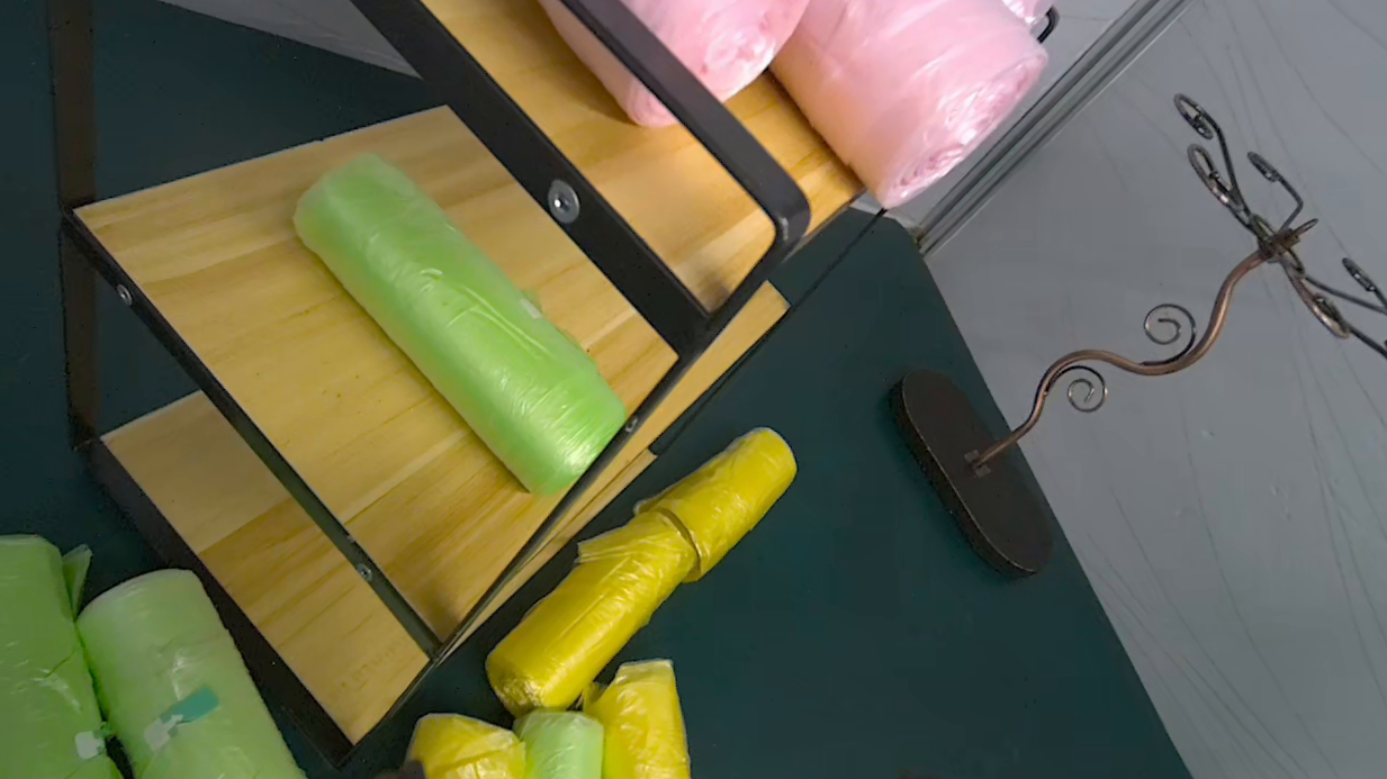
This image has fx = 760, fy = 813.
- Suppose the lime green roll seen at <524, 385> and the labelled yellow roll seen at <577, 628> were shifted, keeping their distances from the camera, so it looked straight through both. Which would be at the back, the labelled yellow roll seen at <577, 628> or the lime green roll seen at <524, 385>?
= the labelled yellow roll
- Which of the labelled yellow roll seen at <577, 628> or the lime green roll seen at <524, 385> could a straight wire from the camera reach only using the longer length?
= the labelled yellow roll
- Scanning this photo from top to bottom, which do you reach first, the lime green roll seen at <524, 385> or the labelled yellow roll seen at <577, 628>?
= the lime green roll
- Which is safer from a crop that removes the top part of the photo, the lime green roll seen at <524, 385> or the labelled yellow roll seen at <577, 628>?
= the labelled yellow roll
